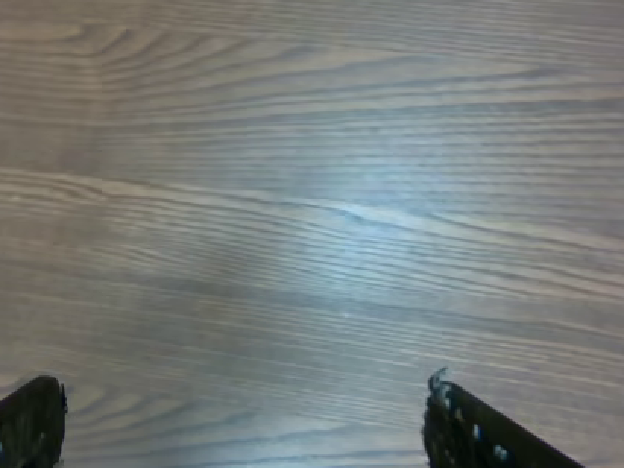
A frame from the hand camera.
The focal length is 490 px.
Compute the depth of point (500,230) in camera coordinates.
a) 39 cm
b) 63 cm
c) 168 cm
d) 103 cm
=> a
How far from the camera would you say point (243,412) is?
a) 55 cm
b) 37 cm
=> b
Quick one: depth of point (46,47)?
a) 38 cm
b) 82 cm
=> a
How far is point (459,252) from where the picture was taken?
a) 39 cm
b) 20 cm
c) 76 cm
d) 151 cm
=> a
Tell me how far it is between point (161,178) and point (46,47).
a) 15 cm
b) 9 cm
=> a
